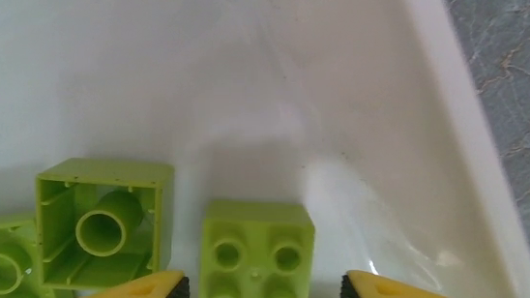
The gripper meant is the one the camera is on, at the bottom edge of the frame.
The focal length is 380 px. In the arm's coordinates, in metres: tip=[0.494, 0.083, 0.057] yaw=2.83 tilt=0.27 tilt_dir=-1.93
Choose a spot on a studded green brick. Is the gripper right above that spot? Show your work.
Studded green brick: at (256, 260)
Going straight down, the gripper lands at: (264, 264)
Error right in the image ≈ -0.002 m
Error up in the image ≈ 0.000 m
Image right, in the arm's axes = (cos(yaw), sin(yaw)) = (cos(2.83), sin(2.83)) = (-0.952, 0.307)
Image up, in the arm's axes = (-sin(yaw), cos(yaw)) = (-0.307, -0.952)
Move = error right · image right + error up · image up = -0.002 · (-0.952, 0.307) + 0.000 · (-0.307, -0.952) = (0.002, -0.001) m
Target = tip + move = (0.494, 0.083) + (0.002, -0.001) = (0.496, 0.082) m
Distance to move = √(0.002² + (-0.001)²) = 0.002 m
Lined up (within 0.02 m)? 0.002 < 0.02, so yes
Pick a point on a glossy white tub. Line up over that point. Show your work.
Glossy white tub: at (454, 109)
Going straight down, the gripper lands at: (264, 264)
Error right in the image ≈ 0.063 m
Error up in the image ≈ 0.040 m
Image right, in the arm's axes = (cos(yaw), sin(yaw)) = (cos(2.83), sin(2.83)) = (-0.952, 0.307)
Image up, in the arm's axes = (-sin(yaw), cos(yaw)) = (-0.307, -0.952)
Move = error right · image right + error up · image up = 0.063 · (-0.952, 0.307) + 0.040 · (-0.307, -0.952) = (-0.072, -0.019) m
Target = tip + move = (0.494, 0.083) + (-0.072, -0.019) = (0.422, 0.064) m
Distance to move = √((-0.072)² + (-0.019)²) = 0.074 m
Lined up before the move (within 0.02 m)? 0.074 ≥ 0.02, so no
